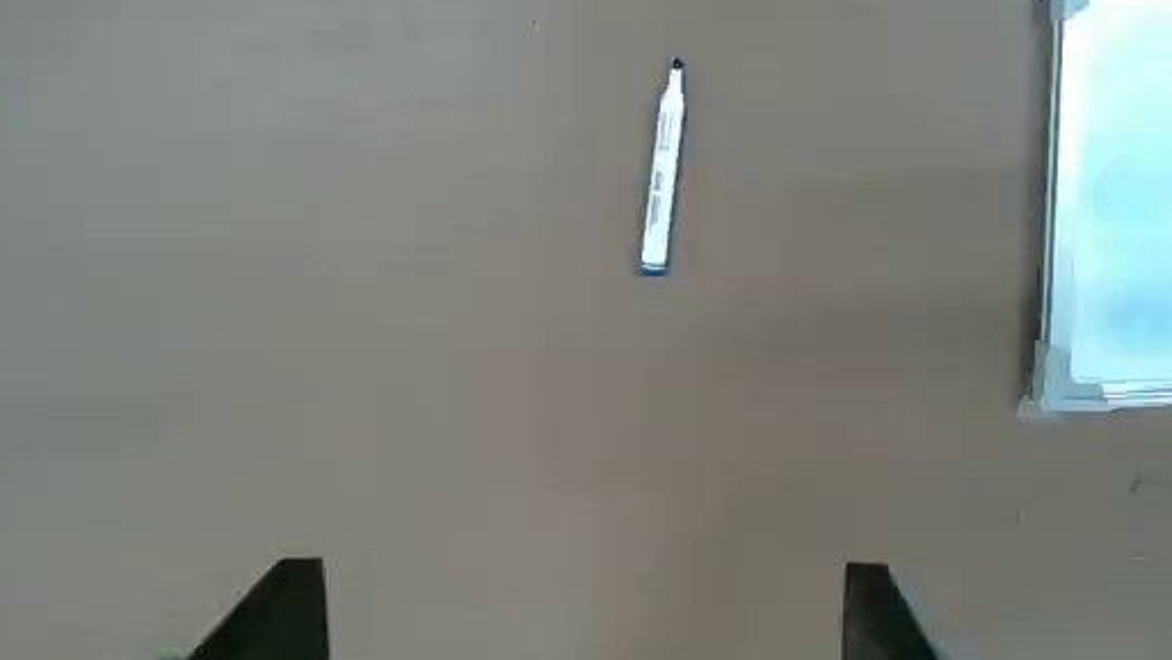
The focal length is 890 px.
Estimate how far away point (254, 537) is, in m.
0.63
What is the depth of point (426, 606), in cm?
63.3
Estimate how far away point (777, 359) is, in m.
0.59
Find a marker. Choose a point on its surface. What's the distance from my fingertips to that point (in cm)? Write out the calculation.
Where the fingertips would meet: pixel (589, 576), depth ~ 15.6 cm
Marker: pixel (670, 106), depth ~ 55.9 cm
Forward = object depth - fingertip depth = 55.9 - 15.6 = 40.3 cm
Right of the fingertips ~ 2.9 cm
Down from the fingertips ~ -16.6 cm
Total distance = sqrt(forward**2 + right**2 + down**2) = sqrt(40.3**2 + 2.9**2 + (-16.6)**2) = 43.7 cm
